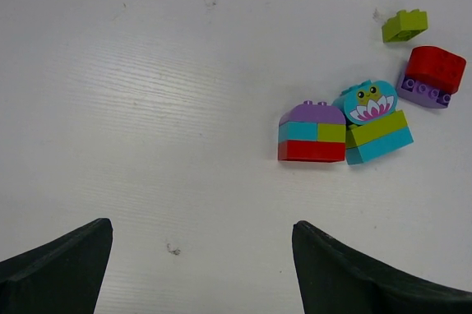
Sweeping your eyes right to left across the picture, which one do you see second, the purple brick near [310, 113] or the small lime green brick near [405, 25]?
The purple brick.
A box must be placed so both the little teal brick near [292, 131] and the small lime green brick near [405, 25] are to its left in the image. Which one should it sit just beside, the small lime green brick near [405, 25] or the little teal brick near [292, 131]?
The small lime green brick.
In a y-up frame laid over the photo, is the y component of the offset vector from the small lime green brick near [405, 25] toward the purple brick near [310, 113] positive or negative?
Negative.
